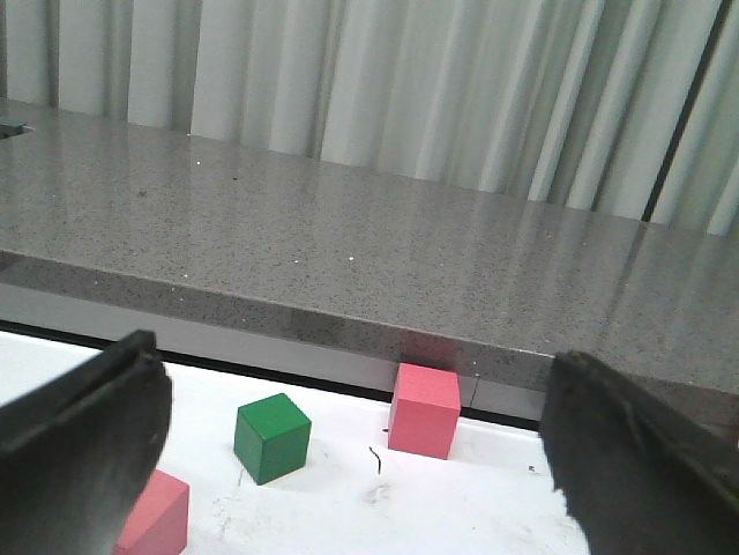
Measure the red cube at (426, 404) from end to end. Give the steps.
Physical size ≈ 8.1 cm
Endpoints: (418, 453), (432, 369)
Size in the image = √((432 − 418)² + (453 − 369)²) = 85 px
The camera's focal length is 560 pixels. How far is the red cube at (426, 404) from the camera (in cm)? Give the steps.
Distance from the camera = focal length × physical size / size in the image = 560 × 8.1 / 85 = 53.4 cm
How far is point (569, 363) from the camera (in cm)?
9.5
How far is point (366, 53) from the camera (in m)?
1.087
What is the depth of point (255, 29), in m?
1.133
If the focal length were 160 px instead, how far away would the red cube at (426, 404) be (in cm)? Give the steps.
Distance from the camera = focal length × physical size / size in the image = 160 × 8.1 / 85 = 15.2 cm
